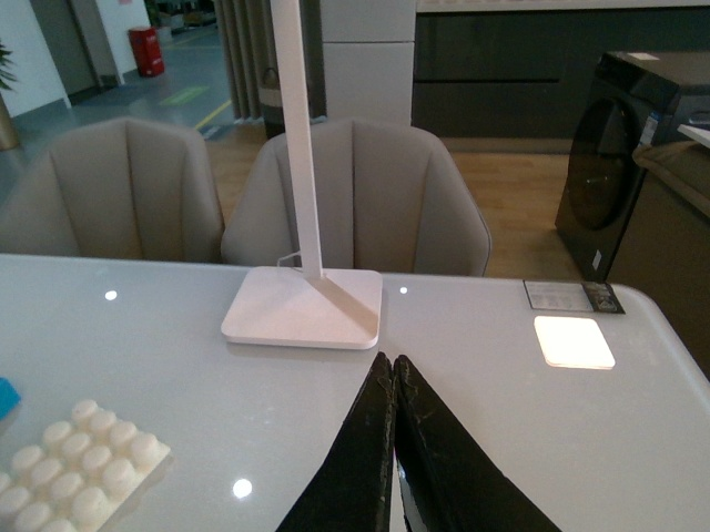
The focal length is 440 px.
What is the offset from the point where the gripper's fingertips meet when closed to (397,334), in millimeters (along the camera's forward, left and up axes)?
(532, -53, -68)

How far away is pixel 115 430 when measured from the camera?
1.547 feet

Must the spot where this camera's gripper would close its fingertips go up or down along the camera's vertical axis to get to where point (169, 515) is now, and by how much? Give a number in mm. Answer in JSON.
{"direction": "down", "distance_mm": 214}

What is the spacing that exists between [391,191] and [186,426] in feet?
1.94

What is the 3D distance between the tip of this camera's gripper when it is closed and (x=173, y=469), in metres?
0.45

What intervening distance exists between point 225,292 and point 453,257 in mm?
430

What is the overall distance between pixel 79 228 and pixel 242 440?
738 millimetres

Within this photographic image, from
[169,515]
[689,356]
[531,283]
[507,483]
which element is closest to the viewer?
[507,483]

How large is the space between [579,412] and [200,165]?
2.669 feet

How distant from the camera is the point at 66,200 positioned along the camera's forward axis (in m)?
0.95

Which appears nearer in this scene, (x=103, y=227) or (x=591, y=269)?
(x=103, y=227)

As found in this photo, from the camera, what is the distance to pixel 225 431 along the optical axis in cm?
50.0

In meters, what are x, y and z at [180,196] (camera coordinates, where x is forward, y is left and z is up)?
(0.943, 0.375, 0.160)

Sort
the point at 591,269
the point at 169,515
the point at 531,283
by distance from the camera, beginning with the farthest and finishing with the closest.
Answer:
the point at 591,269 > the point at 531,283 > the point at 169,515

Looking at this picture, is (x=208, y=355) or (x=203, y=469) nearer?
(x=203, y=469)

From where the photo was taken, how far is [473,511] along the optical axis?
0.194 ft

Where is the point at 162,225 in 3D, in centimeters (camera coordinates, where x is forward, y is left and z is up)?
(97.8, 42.8, 10.2)

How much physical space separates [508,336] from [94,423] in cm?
52.9

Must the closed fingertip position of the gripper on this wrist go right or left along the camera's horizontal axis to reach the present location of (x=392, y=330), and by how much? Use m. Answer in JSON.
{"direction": "right", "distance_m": 0.045}

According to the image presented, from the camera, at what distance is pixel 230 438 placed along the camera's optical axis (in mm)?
494

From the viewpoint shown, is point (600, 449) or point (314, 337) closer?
point (600, 449)

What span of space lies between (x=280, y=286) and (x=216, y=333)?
120 millimetres

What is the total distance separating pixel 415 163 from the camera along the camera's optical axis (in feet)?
2.89

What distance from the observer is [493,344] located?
2.011 ft

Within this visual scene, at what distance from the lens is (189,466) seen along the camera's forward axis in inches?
18.29

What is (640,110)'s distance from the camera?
62.10 inches

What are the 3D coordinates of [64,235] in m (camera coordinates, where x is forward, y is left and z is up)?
(0.957, 0.635, 0.078)
